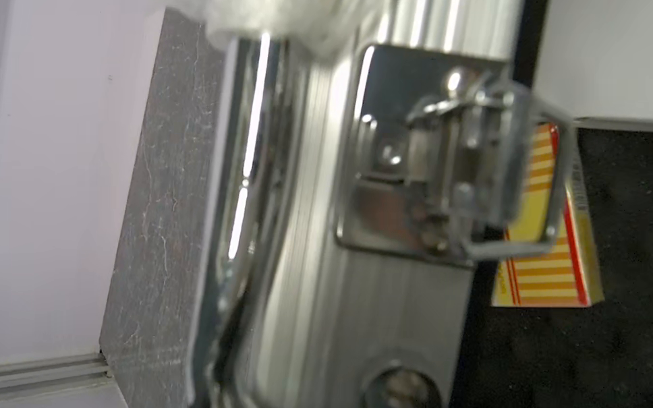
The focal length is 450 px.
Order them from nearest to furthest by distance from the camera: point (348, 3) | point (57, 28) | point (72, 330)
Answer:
point (348, 3), point (57, 28), point (72, 330)

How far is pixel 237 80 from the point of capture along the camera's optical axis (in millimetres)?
67

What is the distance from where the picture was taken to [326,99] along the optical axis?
0.07 metres

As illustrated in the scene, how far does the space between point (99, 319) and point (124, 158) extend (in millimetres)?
240

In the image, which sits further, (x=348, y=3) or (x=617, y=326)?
(x=617, y=326)

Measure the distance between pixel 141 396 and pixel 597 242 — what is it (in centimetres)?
49.1

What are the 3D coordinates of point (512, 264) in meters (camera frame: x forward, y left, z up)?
(0.207, -0.076, -0.024)

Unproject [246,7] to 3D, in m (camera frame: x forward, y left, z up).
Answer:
(0.066, 0.012, 0.027)

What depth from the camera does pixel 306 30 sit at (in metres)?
0.07

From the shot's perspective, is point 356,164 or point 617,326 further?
point 617,326

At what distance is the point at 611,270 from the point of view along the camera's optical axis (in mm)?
202

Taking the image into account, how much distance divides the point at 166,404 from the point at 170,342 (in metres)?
0.06

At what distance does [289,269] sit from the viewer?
7.3 centimetres

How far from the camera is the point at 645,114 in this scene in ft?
0.53

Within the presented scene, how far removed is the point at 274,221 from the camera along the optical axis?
0.07 m

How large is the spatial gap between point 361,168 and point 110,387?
0.71 m

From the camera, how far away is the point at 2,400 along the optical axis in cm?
55.0
